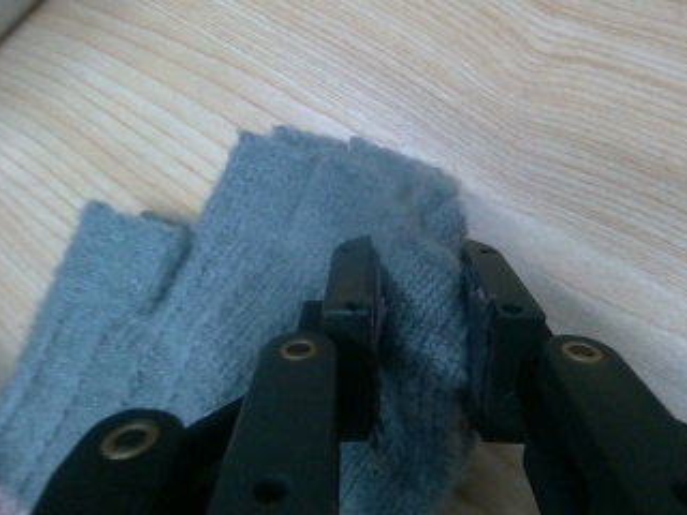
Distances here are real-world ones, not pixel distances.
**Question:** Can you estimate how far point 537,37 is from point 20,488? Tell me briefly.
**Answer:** That's roughly 177 millimeters.

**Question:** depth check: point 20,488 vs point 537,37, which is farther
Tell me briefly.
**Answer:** Point 537,37 is the farther one.

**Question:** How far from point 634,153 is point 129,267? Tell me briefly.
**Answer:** Straight line: 130 millimeters.

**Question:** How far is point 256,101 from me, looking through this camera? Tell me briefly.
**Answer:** It's 152 millimeters away.

